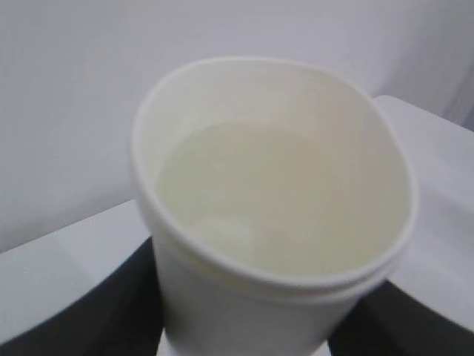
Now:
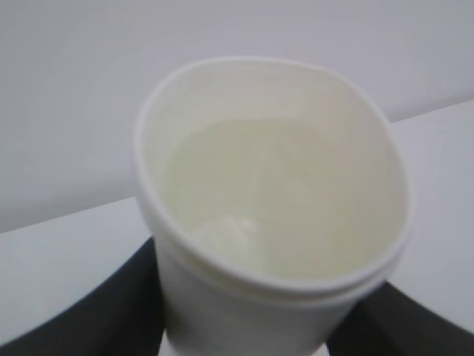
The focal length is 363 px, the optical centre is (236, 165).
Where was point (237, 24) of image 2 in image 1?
[88, 80]
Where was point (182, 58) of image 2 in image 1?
[26, 119]
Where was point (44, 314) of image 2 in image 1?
out of view
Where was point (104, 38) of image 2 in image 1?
out of view
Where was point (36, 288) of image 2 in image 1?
out of view
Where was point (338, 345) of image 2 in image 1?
on the gripper
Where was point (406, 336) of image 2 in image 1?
on the gripper
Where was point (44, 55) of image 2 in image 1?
out of view
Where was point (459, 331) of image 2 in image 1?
on the gripper
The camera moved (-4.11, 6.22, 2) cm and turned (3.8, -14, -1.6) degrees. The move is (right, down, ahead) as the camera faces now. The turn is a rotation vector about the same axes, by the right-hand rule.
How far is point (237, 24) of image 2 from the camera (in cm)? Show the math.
In image 1: (88, 80)
Lens distortion: small
Corrected for the turn = (88, 80) rotated by (-3.8, 14, 1.6) degrees = (187, 107)
Disparity in y = 107 - 24 = 83 px
Pixels from centre = 107 - 165 = -58 px
Depth = (focal length * move down - pixels from centre * move ahead) / disparity = (363 * 6.22 - (-58) * 2) / 83 = (2257.86 - (-116)) / 83 = 2373.86 / 83 = 28.6 cm
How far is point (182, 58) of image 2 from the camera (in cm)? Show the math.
In image 1: (26, 119)
Lens distortion: small
Corrected for the turn = (26, 119) rotated by (-3.8, 14, 1.6) degrees = (133, 143)
Disparity in y = 143 - 58 = 85 px
Pixels from centre = 143 - 165 = -22 px
Depth = (focal length * move down - pixels from centre * move ahead) / disparity = (363 * 6.22 - (-22) * 2) / 85 = (2257.86 - (-44)) / 85 = 2301.86 / 85 = 27.1 cm
